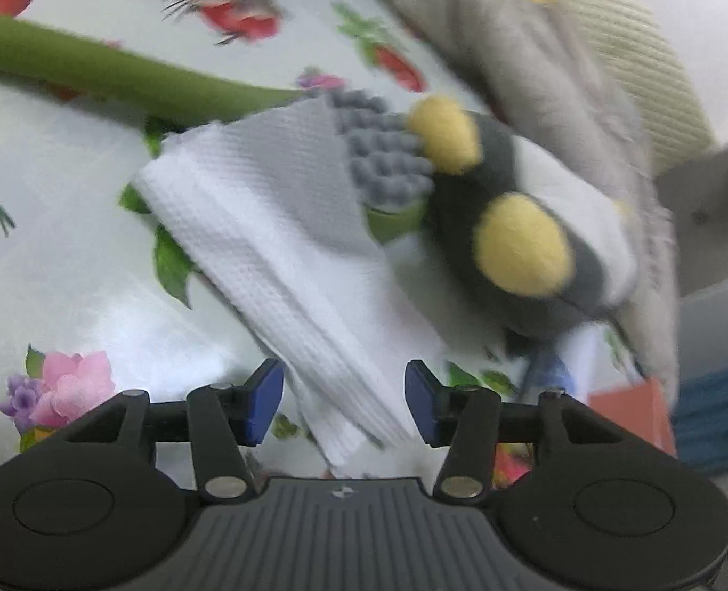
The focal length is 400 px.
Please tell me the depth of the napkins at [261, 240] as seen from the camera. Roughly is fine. 0.18m
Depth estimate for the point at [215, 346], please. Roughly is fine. 0.17m
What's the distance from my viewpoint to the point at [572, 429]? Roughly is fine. 0.08m
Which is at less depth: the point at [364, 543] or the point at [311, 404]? the point at [364, 543]
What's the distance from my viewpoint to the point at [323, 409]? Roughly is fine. 0.20m
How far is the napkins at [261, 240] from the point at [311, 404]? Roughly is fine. 0.08m
